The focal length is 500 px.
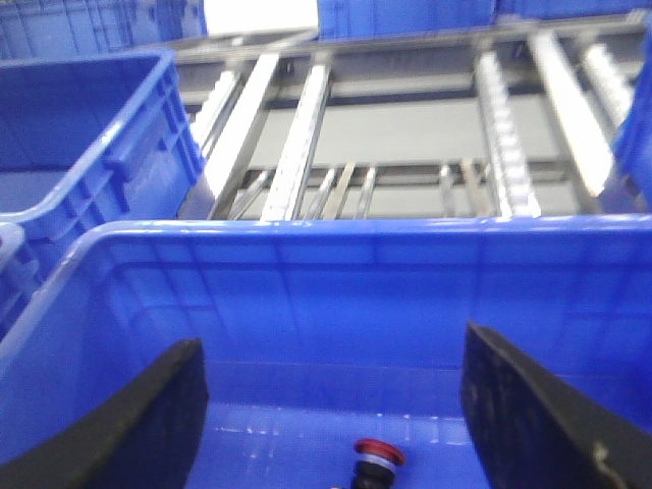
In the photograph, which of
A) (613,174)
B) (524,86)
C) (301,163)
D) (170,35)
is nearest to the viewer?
(613,174)

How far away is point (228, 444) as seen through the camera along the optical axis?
1.327ft

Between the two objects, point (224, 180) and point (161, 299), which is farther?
point (224, 180)

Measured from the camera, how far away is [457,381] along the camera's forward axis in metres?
0.419

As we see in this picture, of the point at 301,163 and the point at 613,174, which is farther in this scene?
the point at 301,163

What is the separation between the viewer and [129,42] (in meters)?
1.400

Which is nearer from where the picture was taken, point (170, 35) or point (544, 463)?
point (544, 463)

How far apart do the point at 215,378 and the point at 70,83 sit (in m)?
0.452

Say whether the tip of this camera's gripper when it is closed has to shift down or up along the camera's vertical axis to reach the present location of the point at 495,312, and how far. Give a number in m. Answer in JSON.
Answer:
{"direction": "down", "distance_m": 0.026}

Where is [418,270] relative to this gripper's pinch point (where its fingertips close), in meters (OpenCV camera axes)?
(0.063, -0.006, 0.234)

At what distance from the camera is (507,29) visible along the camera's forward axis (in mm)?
910

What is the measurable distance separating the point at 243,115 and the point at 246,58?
231 millimetres

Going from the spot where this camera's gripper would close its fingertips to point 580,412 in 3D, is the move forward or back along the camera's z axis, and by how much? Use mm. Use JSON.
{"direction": "back", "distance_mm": 38}

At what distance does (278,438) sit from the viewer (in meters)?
0.404

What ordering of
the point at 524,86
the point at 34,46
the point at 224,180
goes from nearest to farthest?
1. the point at 224,180
2. the point at 524,86
3. the point at 34,46

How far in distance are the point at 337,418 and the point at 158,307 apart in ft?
0.568

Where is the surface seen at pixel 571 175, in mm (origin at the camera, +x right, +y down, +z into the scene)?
(301, -69, 613)

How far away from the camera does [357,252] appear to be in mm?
345

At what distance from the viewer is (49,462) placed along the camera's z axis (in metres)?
0.069

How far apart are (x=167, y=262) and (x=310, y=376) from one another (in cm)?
16.0

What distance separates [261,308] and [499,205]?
0.335 meters

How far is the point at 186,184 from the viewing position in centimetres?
65.5

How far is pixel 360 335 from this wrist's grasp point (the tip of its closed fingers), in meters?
0.299

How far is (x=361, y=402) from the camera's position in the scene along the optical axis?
0.417 meters

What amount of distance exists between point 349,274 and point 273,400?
145 millimetres

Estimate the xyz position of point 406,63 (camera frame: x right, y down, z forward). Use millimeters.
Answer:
(155, -313, 933)

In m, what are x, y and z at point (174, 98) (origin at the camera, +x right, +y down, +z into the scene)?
(-0.181, -0.164, 0.615)
